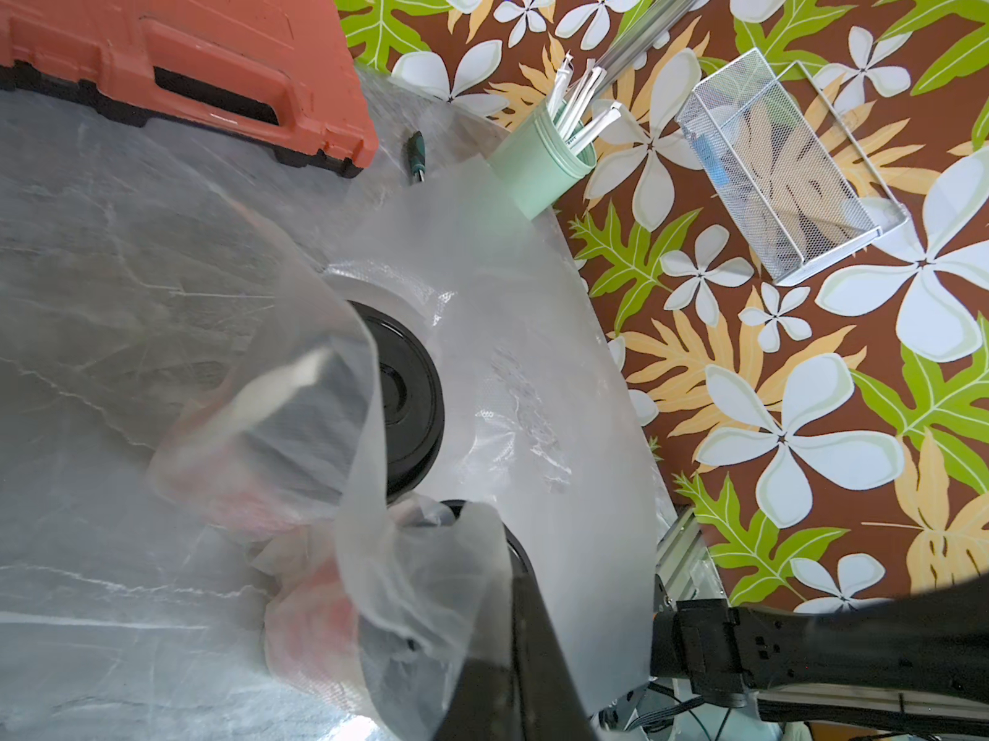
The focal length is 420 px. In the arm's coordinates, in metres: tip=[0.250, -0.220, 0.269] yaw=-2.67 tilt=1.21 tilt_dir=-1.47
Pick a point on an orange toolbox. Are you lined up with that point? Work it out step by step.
Orange toolbox: at (242, 68)
Spot straight below the gripper: (214, 639)
Error right in the image ≈ -0.124 m, after correcting for the viewing angle (in raw pixels, the point is right of the landing spot)
Error up in the image ≈ 0.367 m
Image right, in the arm's axes = (cos(yaw), sin(yaw)) = (cos(-2.67), sin(-2.67)) = (-0.891, -0.454)
Image up, in the arm's axes = (-sin(yaw), cos(yaw)) = (0.454, -0.891)
Move = error right * image right + error up * image up = -0.124 * (-0.891, -0.454) + 0.367 * (0.454, -0.891) = (0.277, -0.271) m
New position = tip + move = (0.250, -0.220) + (0.277, -0.271) = (0.527, -0.491) m
Length of the move = sqrt(0.277^2 + (-0.271)^2) = 0.388 m
Lined up (within 0.02 m)? 0.388 >= 0.02, so no
